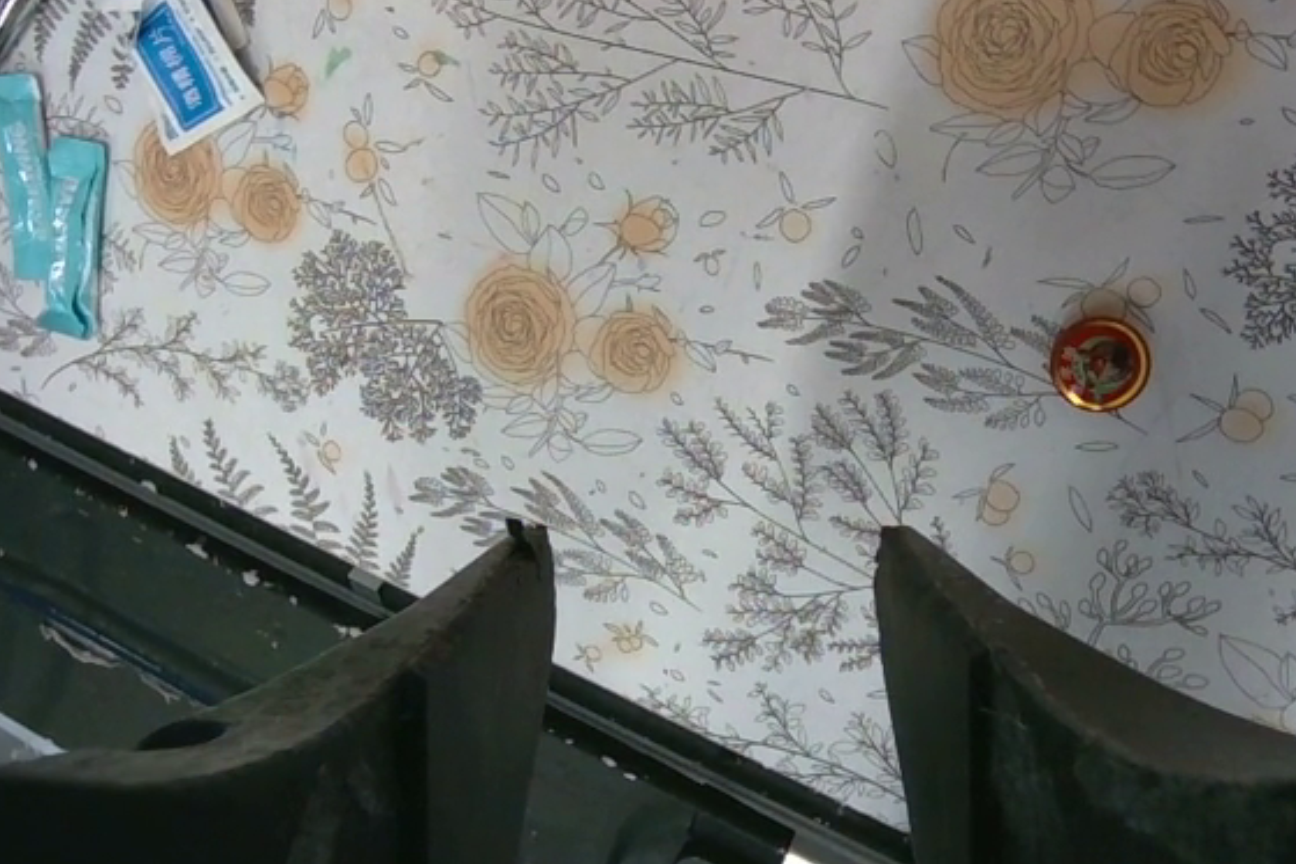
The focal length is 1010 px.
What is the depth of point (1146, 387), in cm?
27.4
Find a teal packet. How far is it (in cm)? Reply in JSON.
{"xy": [77, 158], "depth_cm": 37.0}
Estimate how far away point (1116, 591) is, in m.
0.29
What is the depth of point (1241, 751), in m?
0.07
